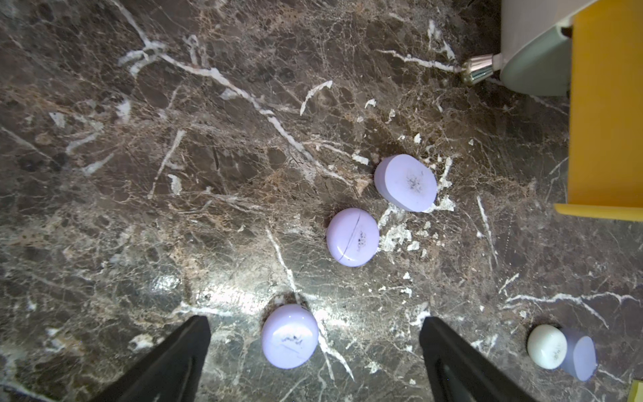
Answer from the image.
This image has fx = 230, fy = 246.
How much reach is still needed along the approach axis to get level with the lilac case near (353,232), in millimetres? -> 101 millimetres
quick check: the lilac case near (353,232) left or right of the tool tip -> right
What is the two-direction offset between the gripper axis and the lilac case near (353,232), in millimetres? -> 34 millimetres right, 23 millimetres down
